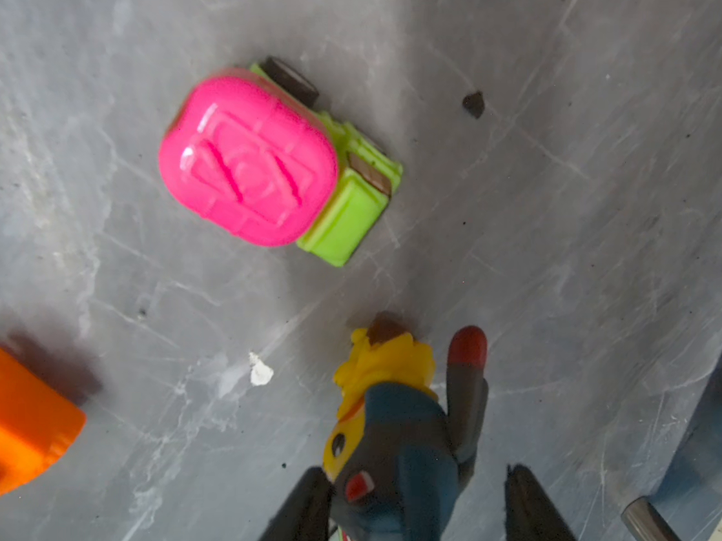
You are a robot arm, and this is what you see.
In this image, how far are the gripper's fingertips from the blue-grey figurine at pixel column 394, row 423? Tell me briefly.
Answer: Straight-line range from the fingertips to the blue-grey figurine at pixel column 394, row 423: 1.8cm.
